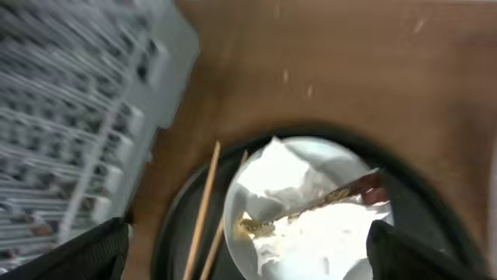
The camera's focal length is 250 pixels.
Measured against the claw, the small black tray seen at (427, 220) lies right.
In this image, the depth of the small black tray is roughly 270 millimeters.
